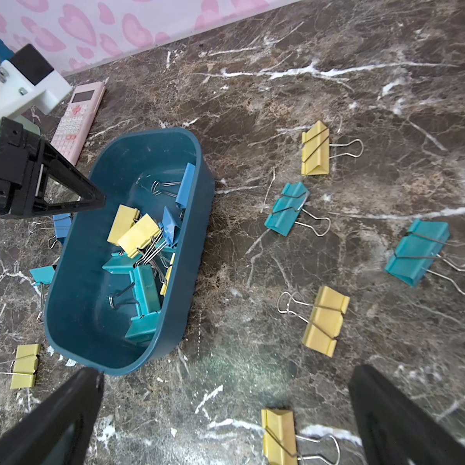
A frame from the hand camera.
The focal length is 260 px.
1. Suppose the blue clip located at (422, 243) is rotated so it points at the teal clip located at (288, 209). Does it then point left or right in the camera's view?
left
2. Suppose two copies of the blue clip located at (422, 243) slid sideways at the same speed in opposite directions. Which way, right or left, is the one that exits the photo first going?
right
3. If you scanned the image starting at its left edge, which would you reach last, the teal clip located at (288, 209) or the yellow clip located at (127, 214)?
the teal clip
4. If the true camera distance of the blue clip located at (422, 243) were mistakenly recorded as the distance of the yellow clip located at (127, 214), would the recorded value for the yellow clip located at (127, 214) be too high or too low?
too low
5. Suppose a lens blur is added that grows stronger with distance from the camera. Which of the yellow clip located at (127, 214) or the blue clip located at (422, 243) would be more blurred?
the yellow clip
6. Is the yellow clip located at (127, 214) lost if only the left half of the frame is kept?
no
